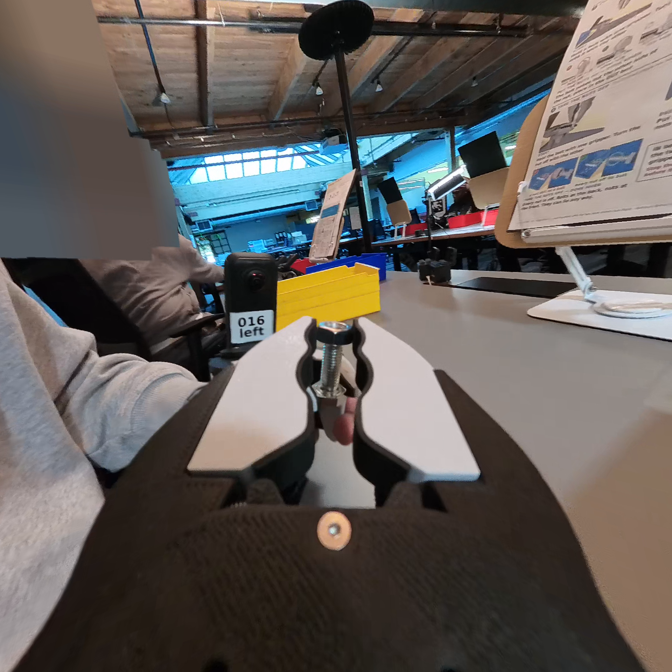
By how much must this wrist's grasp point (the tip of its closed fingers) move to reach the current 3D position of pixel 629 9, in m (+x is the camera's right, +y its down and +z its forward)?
(0.383, -0.418, 0.221)

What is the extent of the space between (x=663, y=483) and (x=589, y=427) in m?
0.06

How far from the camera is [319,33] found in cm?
147.4

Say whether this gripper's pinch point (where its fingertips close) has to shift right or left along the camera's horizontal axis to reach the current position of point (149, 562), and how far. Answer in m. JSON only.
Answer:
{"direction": "left", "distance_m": 0.030}

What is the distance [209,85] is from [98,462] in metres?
5.34

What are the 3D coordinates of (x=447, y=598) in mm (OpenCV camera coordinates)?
(17, 40, 43)

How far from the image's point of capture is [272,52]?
151.41 inches

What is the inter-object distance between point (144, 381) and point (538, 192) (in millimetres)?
598

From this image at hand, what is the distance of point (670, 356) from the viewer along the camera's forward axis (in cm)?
31.4

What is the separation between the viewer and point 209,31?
10.244ft

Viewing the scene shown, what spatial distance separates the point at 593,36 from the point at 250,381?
2.172 ft

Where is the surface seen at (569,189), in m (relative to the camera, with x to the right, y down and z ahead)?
(0.324, -0.202, 0.391)

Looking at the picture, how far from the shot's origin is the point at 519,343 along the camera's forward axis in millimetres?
409

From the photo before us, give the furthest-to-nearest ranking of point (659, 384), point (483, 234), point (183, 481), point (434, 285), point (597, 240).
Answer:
1. point (483, 234)
2. point (434, 285)
3. point (597, 240)
4. point (659, 384)
5. point (183, 481)

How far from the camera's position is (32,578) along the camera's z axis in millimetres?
189

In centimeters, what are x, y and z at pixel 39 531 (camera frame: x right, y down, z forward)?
(-22.4, 14.8, 21.3)

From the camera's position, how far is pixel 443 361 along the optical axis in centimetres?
41.0

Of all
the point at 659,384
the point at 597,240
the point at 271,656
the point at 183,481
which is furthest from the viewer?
the point at 597,240

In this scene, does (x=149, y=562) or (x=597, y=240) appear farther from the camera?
(x=597, y=240)

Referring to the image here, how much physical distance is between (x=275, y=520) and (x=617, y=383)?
38.5 cm

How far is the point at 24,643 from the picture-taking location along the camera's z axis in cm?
16.7

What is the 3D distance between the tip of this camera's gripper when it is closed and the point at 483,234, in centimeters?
221.4

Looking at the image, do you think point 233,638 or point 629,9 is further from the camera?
point 629,9

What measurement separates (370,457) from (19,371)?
0.34 metres

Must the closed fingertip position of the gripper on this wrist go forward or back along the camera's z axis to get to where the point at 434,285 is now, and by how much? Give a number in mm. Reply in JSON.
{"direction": "forward", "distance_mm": 687}

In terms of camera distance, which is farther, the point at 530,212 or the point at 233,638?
the point at 530,212

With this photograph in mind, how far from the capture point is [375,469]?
0.237 feet
